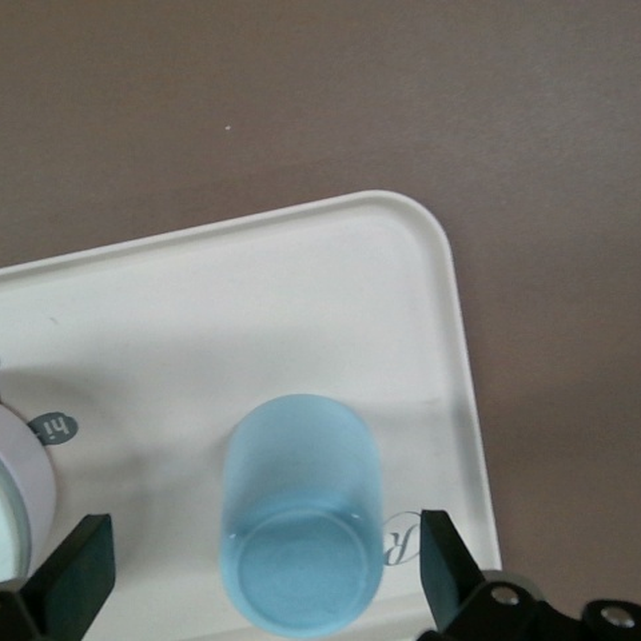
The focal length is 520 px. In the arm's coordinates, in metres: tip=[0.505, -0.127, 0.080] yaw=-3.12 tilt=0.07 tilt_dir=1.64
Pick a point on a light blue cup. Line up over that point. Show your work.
Light blue cup: pixel (302, 554)
Where the gripper would land: (269, 522)
Gap right in the image ≈ 0.011 m
Gap up in the image ≈ -0.008 m
Image right, in the arm's axes = (cos(yaw), sin(yaw)) = (cos(-3.12), sin(-3.12)) = (-1.000, -0.022)
Image up, in the arm's axes = (-sin(yaw), cos(yaw)) = (0.022, -1.000)
Move = gap right × image right + gap up × image up = 0.011 × (-1.000, -0.022) + (-0.008) × (0.022, -1.000) = (-0.011, 0.008) m
New position = tip + move = (0.505, -0.127) + (-0.011, 0.008) = (0.494, -0.119) m
Distance to move = √((-0.011)² + 0.008²) = 0.014 m
Lined up to begin with (within 0.02 m)? 0.014 < 0.02, so yes
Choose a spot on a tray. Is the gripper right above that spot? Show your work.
Tray: pixel (135, 347)
Where the gripper would land: (269, 522)
Gap right in the image ≈ -0.066 m
Gap up in the image ≈ 0.041 m
Image right, in the arm's axes = (cos(yaw), sin(yaw)) = (cos(-3.12), sin(-3.12)) = (-1.000, -0.022)
Image up, in the arm's axes = (-sin(yaw), cos(yaw)) = (0.022, -1.000)
Move = gap right × image right + gap up × image up = -0.066 × (-1.000, -0.022) + 0.041 × (0.022, -1.000) = (0.067, -0.040) m
New position = tip + move = (0.505, -0.127) + (0.067, -0.040) = (0.572, -0.167) m
Distance to move = √(0.067² + (-0.040)²) = 0.078 m
Lined up (within 0.02 m)? 0.078 ≥ 0.02, so no
